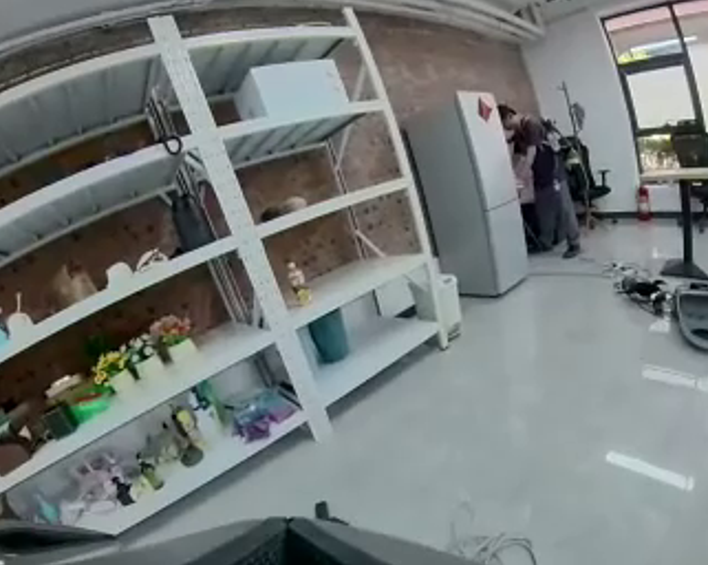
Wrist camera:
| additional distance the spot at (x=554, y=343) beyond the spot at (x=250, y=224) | 0.41m |
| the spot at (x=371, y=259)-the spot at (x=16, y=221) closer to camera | The spot at (x=16, y=221) |
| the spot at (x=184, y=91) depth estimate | 1.03m |
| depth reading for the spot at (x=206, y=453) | 1.13m |
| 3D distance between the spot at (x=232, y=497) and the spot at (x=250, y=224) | 1.05m |
